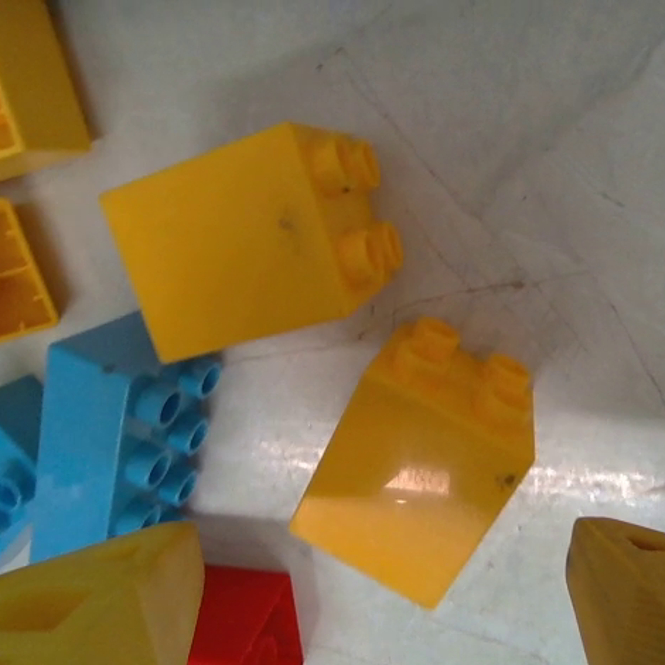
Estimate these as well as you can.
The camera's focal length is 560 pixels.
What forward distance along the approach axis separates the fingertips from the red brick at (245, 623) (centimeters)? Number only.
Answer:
2.3
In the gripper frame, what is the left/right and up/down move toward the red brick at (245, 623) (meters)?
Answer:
left: 0.033, then down: 0.049
